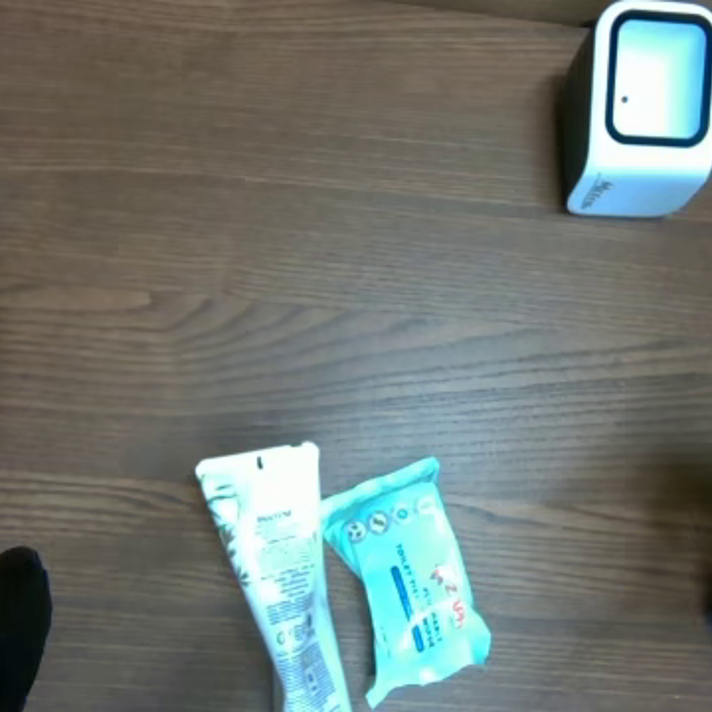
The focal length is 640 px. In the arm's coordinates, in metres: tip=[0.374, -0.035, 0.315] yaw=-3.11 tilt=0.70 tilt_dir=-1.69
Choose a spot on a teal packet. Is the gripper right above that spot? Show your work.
Teal packet: pixel (386, 527)
Going straight down, the gripper lands at: (310, 531)
Gap right in the image: about 0.046 m
Gap up in the image: about 0.004 m
Image right, in the arm's axes = (cos(yaw), sin(yaw)) = (cos(-3.11), sin(-3.11)) = (-1.000, -0.032)
Image up, in the arm's axes = (-sin(yaw), cos(yaw)) = (0.032, -1.000)
Move = gap right * image right + gap up * image up = 0.046 * (-1.000, -0.032) + 0.004 * (0.032, -1.000) = (-0.046, -0.005) m
New position = tip + move = (0.374, -0.035) + (-0.046, -0.005) = (0.328, -0.040) m
Length of the move = sqrt((-0.046)^2 + (-0.005)^2) = 0.046 m
Lined up (within 0.02 m)? 0.046 >= 0.02, so no
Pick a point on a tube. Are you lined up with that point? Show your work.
Tube: pixel (260, 485)
Going straight down, the gripper lands at: (310, 531)
Gap right in the image: about -0.030 m
Gap up in the image: about 0.027 m
Image right, in the arm's axes = (cos(yaw), sin(yaw)) = (cos(-3.11), sin(-3.11)) = (-1.000, -0.032)
Image up, in the arm's axes = (-sin(yaw), cos(yaw)) = (0.032, -1.000)
Move = gap right * image right + gap up * image up = -0.030 * (-1.000, -0.032) + 0.027 * (0.032, -1.000) = (0.031, -0.026) m
New position = tip + move = (0.374, -0.035) + (0.031, -0.026) = (0.405, -0.061) m
Length of the move = sqrt(0.031^2 + (-0.026)^2) = 0.040 m
Lined up (within 0.02 m)? 0.040 >= 0.02, so no
